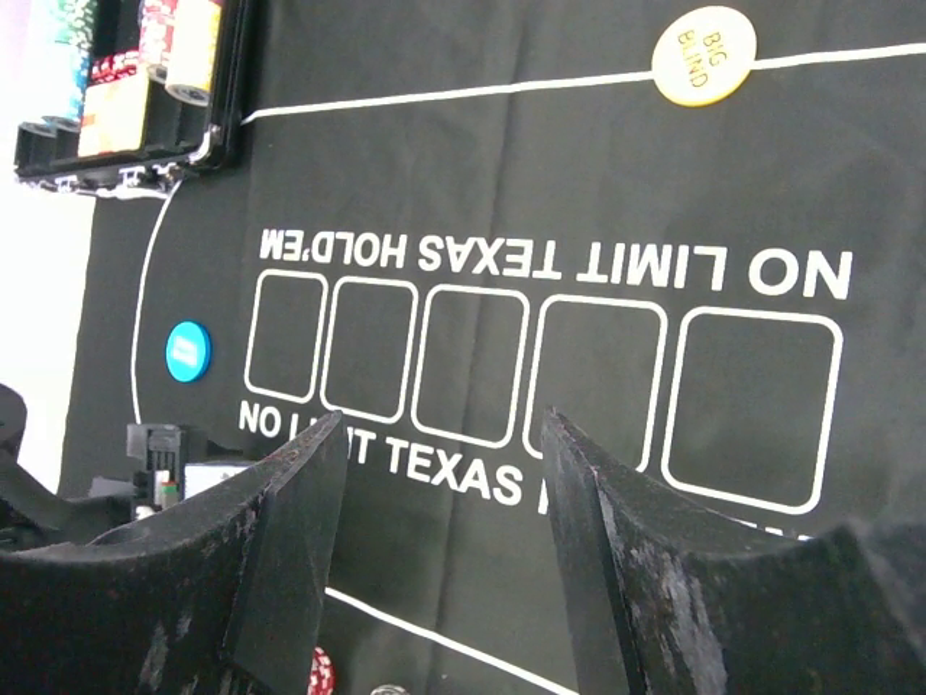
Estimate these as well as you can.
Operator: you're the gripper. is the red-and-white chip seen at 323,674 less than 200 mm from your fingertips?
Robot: Nope
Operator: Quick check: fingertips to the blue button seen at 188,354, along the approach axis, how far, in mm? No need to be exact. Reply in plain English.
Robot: Approximately 221 mm.
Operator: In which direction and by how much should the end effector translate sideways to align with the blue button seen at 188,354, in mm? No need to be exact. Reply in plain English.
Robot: Looks like 223 mm to the left.
